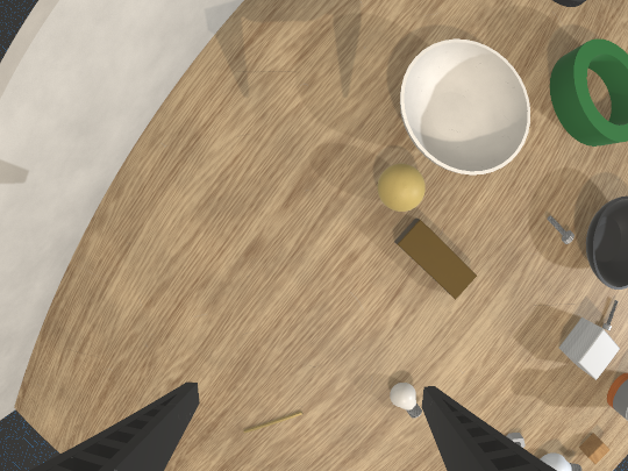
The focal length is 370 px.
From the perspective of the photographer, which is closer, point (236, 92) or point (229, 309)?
point (236, 92)

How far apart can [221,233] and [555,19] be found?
43.9 cm

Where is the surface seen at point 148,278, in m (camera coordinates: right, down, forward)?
(-0.176, 0.046, 0.367)

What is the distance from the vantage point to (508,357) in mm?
354

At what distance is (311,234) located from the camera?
1.154 ft

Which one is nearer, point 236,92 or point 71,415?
point 236,92

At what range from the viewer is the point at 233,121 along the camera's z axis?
34.4 cm

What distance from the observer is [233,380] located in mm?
374

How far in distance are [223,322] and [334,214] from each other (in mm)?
157

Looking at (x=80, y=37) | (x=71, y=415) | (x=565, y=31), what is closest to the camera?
(x=80, y=37)

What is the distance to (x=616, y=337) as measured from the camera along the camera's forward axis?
344mm

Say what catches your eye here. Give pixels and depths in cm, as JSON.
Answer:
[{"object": "block", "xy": [435, 257], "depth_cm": 32.7}, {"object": "bowl", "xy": [464, 107], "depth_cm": 32.5}, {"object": "bulb", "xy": [405, 399], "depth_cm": 33.8}, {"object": "bolt", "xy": [566, 235], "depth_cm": 32.7}, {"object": "ball", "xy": [401, 187], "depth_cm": 30.0}, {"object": "cube", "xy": [590, 348], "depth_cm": 30.3}]

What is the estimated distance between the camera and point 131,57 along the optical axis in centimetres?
25.4

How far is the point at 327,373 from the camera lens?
1.203ft

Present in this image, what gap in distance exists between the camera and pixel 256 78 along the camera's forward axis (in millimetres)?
338

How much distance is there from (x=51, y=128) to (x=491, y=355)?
18.05 inches

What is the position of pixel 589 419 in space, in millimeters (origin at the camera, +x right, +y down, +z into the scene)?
(362, 248, 357)

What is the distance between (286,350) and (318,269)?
0.300 feet
